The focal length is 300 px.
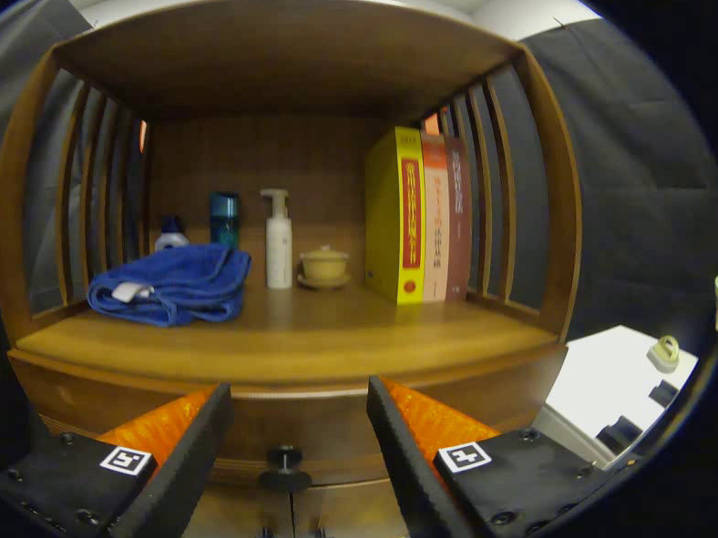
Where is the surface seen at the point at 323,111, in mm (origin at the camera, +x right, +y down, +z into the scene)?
(-54, -348, 498)

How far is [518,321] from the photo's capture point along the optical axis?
12.55 inches

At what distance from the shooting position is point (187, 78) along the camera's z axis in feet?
0.960

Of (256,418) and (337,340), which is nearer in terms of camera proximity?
(256,418)

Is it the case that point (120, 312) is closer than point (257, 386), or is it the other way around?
point (257, 386)

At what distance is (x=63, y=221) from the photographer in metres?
0.208

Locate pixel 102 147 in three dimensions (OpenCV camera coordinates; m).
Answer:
(-0.354, -0.208, 0.272)

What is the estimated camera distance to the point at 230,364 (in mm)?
198

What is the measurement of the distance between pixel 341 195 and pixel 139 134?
0.418 m

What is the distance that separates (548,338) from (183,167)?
63.5cm

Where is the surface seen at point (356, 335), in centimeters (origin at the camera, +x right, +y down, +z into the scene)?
(-0.1, 7.3, 28.1)

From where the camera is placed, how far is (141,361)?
0.176m

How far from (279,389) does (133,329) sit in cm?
18.6

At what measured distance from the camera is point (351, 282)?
1.803 ft

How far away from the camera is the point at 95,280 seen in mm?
246

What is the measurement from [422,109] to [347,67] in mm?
205

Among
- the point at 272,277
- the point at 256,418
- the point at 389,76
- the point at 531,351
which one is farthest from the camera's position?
the point at 272,277

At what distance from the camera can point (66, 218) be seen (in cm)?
21.5

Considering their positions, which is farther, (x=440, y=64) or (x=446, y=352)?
(x=440, y=64)

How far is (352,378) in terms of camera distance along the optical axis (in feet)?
0.639

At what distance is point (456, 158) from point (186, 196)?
472mm

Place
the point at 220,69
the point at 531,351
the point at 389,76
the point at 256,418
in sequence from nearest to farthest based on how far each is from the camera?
the point at 256,418 < the point at 531,351 < the point at 220,69 < the point at 389,76

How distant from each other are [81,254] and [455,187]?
1.739ft
